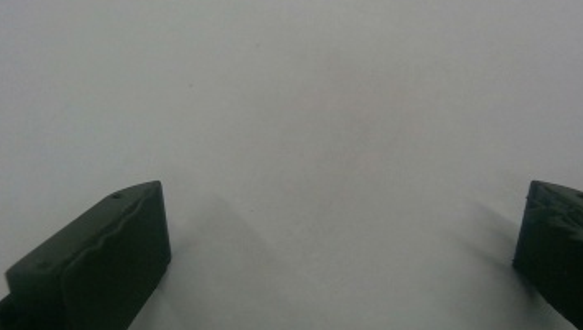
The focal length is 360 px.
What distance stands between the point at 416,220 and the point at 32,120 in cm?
12.8

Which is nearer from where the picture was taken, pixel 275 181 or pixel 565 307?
pixel 565 307

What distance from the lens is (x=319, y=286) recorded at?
0.094m

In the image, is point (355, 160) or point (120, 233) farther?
point (355, 160)

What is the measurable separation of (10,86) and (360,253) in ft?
0.435

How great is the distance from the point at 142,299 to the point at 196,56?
0.088 m

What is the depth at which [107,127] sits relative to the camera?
120 millimetres

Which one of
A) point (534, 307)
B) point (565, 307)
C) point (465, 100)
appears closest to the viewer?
point (565, 307)

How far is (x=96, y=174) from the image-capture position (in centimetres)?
11.2

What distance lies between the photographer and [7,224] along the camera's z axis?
106 millimetres

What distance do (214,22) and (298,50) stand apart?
0.036 m

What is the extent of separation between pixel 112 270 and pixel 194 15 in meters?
0.108

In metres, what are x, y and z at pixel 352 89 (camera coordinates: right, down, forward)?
(0.021, -0.026, 0.122)

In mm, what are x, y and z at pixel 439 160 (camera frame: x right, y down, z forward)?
(46, -2, 108)

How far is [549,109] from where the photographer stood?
11.4 centimetres

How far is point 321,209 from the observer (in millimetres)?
103

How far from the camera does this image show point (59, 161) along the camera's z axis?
115 mm

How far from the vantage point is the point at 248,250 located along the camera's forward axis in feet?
0.325

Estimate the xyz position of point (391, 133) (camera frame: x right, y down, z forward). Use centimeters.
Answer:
(3.2, -1.0, 11.3)

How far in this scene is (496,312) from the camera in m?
0.088

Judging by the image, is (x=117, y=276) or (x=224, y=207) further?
(x=224, y=207)

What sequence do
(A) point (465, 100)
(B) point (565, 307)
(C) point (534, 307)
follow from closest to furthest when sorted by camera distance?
(B) point (565, 307) → (C) point (534, 307) → (A) point (465, 100)

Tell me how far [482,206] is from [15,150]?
0.145 m
